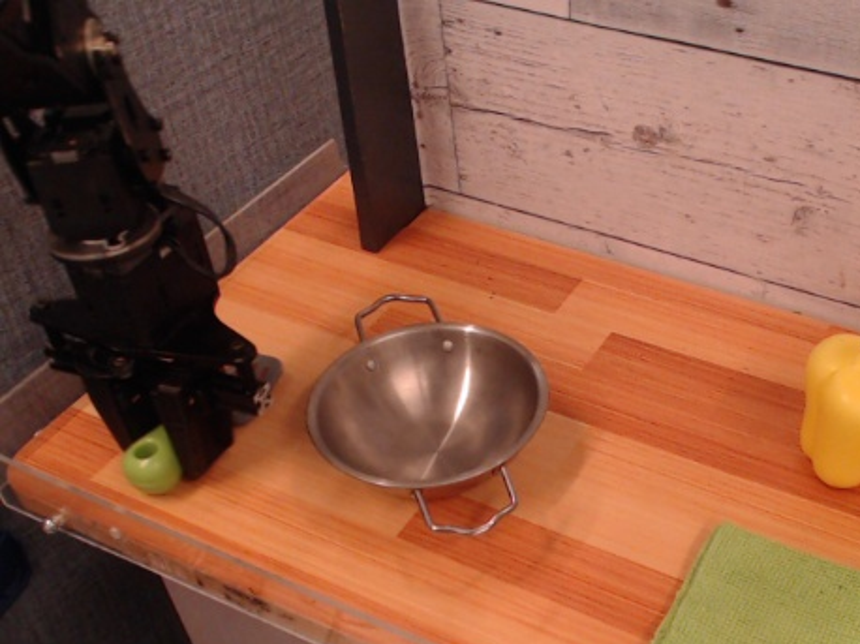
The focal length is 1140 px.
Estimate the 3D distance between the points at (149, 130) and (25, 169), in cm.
4.4
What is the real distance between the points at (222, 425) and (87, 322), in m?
0.066
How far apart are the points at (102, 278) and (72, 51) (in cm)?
9.1
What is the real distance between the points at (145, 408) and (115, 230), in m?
0.097
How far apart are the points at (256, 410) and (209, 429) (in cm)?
3.9
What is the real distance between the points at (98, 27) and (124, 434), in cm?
16.6
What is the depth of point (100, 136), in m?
0.396
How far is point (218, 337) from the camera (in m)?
0.440
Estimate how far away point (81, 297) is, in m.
0.429
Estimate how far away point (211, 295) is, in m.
0.462
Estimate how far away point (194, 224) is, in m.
0.444
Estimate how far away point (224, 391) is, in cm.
44.5
